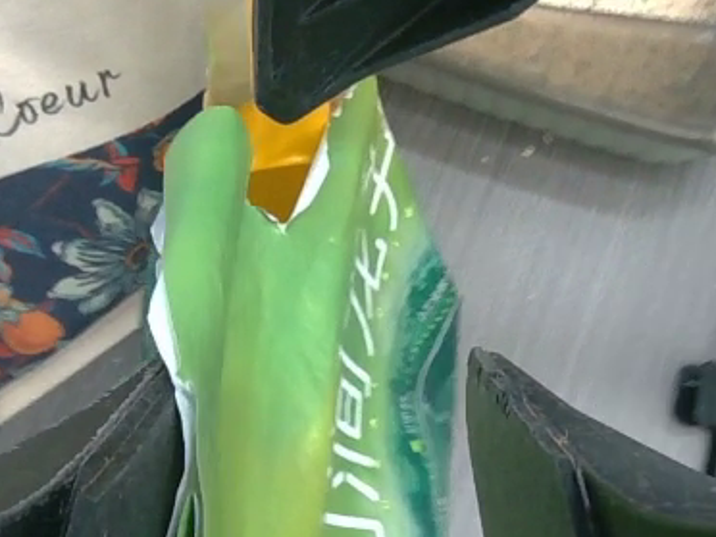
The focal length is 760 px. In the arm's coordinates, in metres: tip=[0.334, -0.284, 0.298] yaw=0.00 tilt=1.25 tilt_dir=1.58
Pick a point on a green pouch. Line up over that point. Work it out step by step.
Green pouch: at (305, 330)
Going straight down, the gripper lands at: (344, 437)
Offset right in the picture ~ -0.010 m
Offset up in the picture ~ 0.022 m
Picture right, in the arm's axes = (cos(yaw), sin(yaw)) = (cos(0.00), sin(0.00)) = (1.000, 0.000)
Picture up, in the arm's axes = (-sin(yaw), cos(yaw)) = (0.000, 1.000)
Move = offset right * picture right + offset up * picture up = -0.010 * (1.000, 0.000) + 0.022 * (0.000, 1.000) = (-0.010, 0.022) m
New position = tip + move = (0.334, -0.284) + (-0.010, 0.022) = (0.324, -0.262) m
Distance to move = sqrt((-0.010)**2 + 0.022**2) = 0.024 m
Lined up before moving (within 0.02 m)? 0.024 >= 0.02, so no
